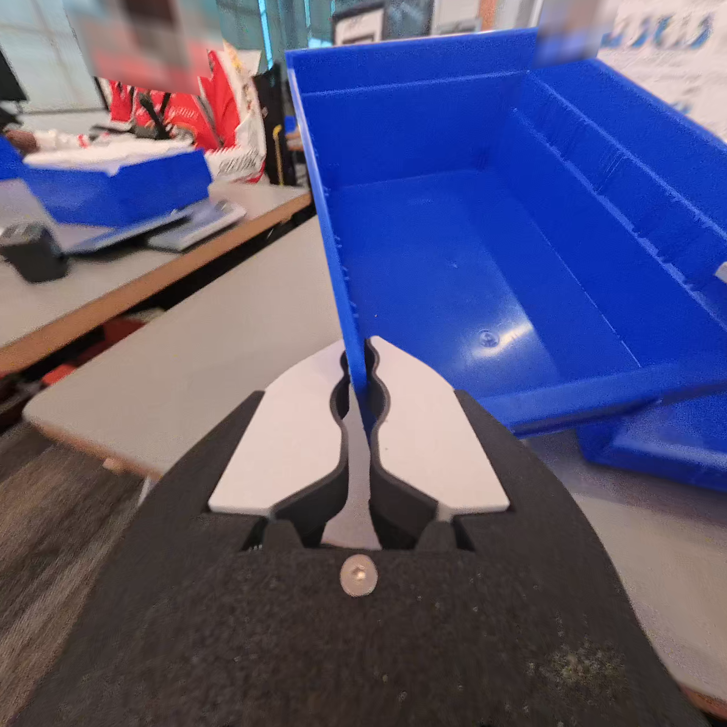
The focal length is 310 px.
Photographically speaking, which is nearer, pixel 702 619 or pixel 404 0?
pixel 702 619

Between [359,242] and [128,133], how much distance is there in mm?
1171

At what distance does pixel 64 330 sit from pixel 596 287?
22.06 inches

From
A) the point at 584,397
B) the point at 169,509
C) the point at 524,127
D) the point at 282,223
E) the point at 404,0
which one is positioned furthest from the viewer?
the point at 404,0

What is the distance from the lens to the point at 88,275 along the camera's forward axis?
45.1cm

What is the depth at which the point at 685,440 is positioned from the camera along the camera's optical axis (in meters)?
0.297

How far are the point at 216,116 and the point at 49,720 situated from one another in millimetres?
1347

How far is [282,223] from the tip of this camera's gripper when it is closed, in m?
0.822

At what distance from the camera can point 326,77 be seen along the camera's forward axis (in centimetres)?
24.0

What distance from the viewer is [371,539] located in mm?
234

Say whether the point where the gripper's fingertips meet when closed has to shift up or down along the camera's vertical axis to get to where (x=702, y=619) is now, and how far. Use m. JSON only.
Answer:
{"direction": "down", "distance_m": 0.177}

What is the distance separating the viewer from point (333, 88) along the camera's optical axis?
24.6 centimetres

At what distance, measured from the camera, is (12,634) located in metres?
0.742

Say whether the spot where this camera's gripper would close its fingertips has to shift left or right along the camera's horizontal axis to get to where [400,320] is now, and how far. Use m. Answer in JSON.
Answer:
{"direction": "right", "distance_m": 0.028}

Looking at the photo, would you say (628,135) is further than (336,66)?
No

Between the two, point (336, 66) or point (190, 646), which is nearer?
point (190, 646)

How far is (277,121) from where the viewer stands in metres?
1.233

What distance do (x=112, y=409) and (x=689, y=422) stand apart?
601 mm

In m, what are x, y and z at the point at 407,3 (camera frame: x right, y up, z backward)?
(0.696, 5.681, -4.815)

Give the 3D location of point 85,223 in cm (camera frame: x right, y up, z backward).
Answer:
(-55.8, 28.0, -61.2)

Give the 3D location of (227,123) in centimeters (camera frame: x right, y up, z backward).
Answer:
(-44.3, 78.3, -99.6)

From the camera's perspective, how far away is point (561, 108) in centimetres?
23.2

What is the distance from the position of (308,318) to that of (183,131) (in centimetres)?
100.5

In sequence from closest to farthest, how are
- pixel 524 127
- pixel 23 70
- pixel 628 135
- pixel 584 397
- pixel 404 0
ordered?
pixel 584 397
pixel 628 135
pixel 524 127
pixel 23 70
pixel 404 0

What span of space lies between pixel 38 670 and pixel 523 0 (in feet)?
21.066

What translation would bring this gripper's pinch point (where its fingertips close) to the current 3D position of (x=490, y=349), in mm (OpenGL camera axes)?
(91, 0, -71)

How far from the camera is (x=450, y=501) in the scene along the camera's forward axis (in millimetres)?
64
